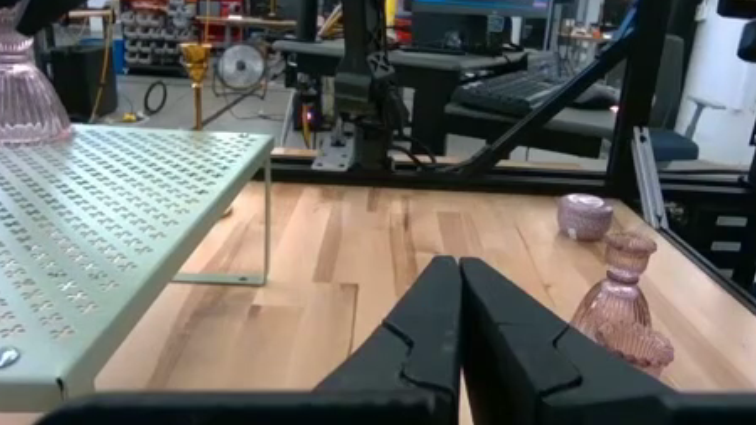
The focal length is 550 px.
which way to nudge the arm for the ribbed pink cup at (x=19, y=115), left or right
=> Pretty sure it's left.
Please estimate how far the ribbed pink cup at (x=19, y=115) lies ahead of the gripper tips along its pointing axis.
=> Around 237 millimeters forward.
